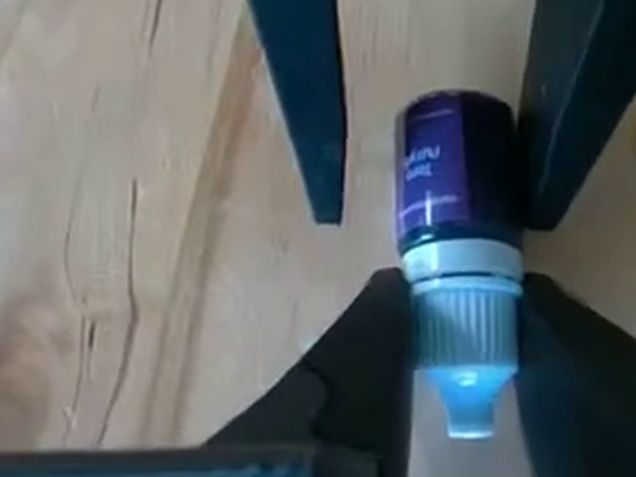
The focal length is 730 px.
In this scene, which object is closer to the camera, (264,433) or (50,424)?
(264,433)

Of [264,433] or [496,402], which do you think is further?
[496,402]

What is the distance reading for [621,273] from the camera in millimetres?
104

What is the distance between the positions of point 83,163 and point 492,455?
0.267 ft

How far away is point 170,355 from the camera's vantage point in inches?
4.40

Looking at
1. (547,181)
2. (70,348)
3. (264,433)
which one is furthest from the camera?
(70,348)

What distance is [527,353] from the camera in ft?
0.300

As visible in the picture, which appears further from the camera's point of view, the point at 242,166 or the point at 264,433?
the point at 242,166

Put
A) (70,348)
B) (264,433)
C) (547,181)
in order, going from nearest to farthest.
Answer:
(264,433) → (547,181) → (70,348)

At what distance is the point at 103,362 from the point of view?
11.3 cm

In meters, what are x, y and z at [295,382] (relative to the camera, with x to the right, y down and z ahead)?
(-0.002, 0.014, 0.073)

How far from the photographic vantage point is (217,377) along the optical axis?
10.9cm

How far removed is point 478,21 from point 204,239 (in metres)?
0.062

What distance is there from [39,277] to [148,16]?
2.06 inches

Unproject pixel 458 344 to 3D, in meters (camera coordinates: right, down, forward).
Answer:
(0.018, 0.014, 0.093)

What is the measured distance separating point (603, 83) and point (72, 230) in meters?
0.085

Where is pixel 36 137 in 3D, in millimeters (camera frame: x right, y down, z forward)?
(-48, -18, 131)

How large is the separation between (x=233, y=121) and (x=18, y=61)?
0.044m

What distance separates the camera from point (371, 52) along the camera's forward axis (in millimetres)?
127

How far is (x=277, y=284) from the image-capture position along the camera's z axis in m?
0.113

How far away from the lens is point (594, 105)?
0.087m

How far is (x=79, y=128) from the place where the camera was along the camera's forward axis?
131mm
